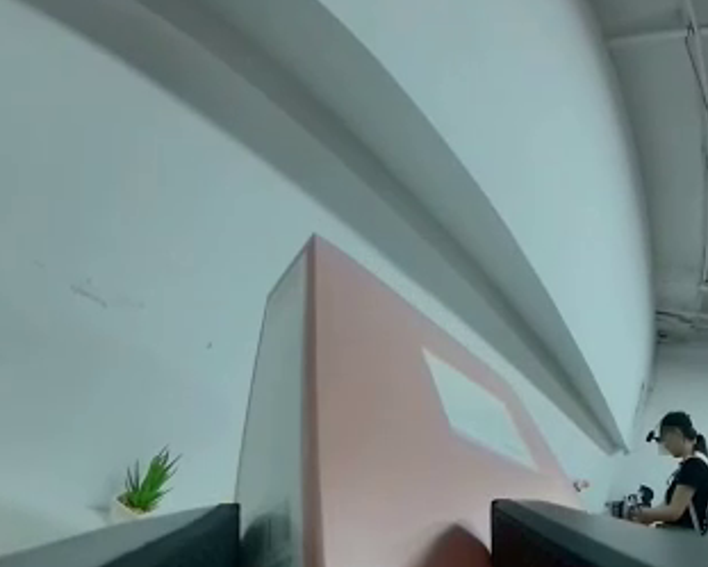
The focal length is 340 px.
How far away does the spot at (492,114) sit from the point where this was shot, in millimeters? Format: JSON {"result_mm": 654}
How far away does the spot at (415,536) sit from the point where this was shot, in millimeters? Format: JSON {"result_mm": 70}
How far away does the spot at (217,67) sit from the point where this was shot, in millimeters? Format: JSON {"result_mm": 486}
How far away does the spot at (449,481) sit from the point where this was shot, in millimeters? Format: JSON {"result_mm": 92}
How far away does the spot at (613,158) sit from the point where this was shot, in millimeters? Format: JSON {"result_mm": 1379}
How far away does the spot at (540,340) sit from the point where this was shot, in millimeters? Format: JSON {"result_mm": 1217}
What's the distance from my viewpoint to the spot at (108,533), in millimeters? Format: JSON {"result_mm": 52}
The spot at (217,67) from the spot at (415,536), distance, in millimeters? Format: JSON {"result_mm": 620}
